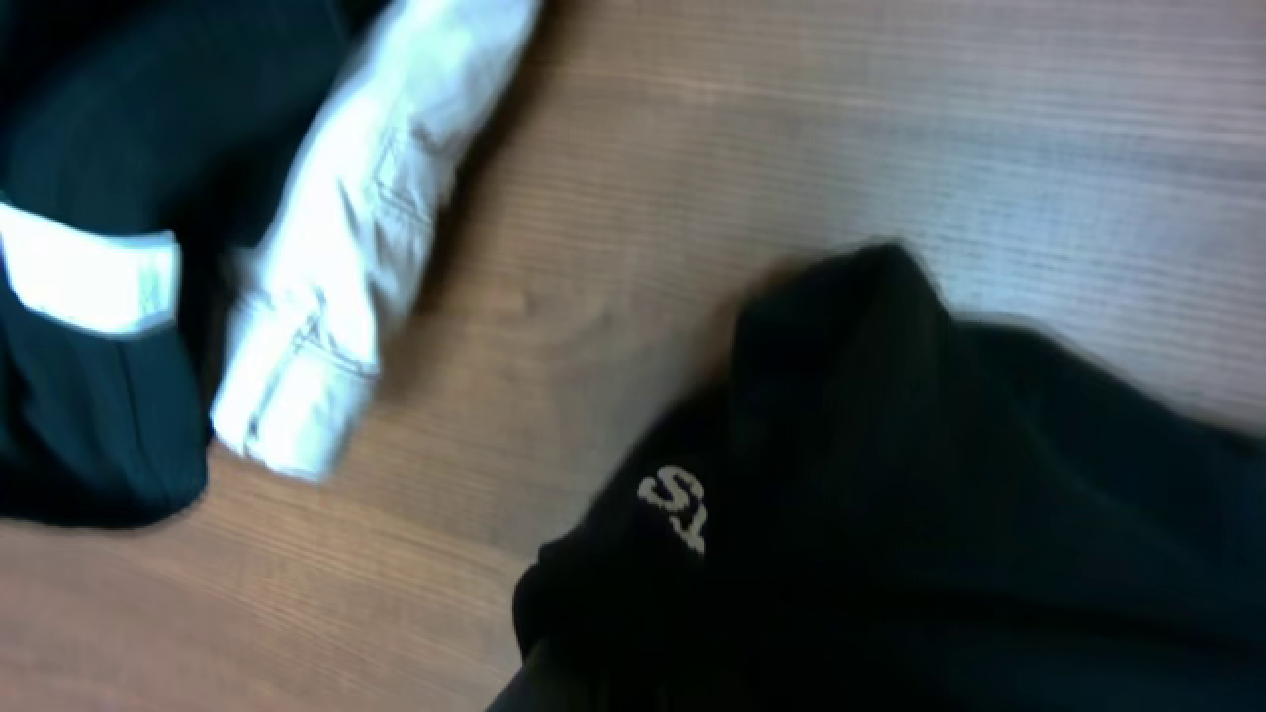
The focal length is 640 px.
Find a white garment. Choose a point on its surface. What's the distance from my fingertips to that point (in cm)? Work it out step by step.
Where the fingertips would meet: pixel (629, 586), depth: about 9.5 cm
White garment: pixel (331, 269), depth: about 19.1 cm
Forward = object depth - fingertip depth = 19.1 - 9.5 = 9.6 cm
Right of the fingertips: about -9.0 cm
Down from the fingertips: about -6.0 cm
Total distance = sqrt(forward^2 + right^2 + down^2) = sqrt(9.6^2 + (-9.0)^2 + (-6.0)^2) = 14.5 cm
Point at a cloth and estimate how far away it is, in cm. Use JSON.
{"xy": [916, 525], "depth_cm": 21.5}
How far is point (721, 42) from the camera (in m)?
0.25
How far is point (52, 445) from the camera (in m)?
0.19
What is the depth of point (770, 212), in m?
0.25
